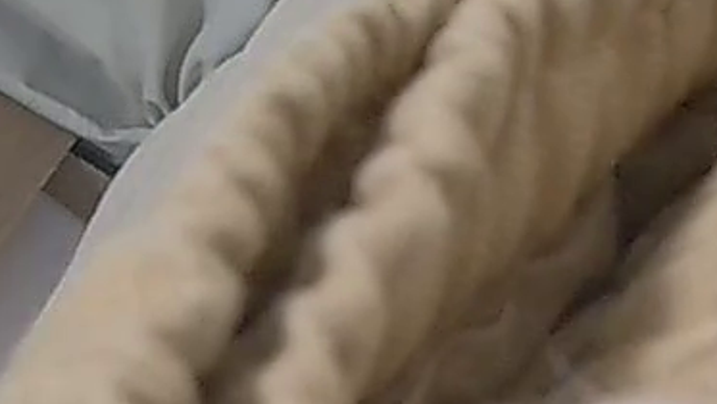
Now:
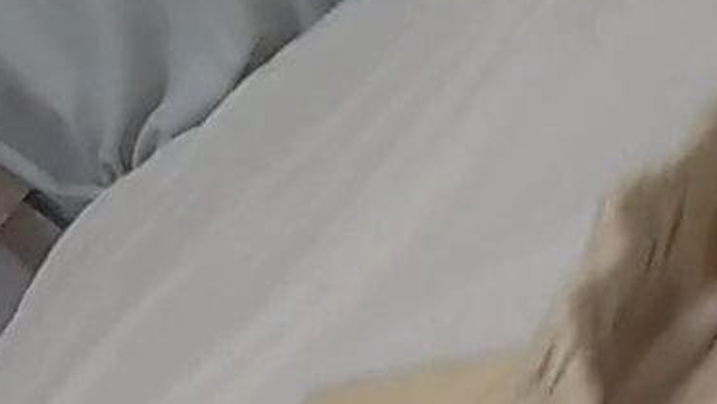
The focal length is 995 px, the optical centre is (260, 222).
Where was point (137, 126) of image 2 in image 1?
[179, 57]
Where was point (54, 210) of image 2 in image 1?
[102, 157]
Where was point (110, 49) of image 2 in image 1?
out of view
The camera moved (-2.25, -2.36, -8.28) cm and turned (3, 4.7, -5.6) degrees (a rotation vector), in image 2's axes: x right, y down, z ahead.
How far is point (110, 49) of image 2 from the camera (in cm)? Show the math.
In image 1: out of view, so can't triangulate
Depth: about 123.7 cm
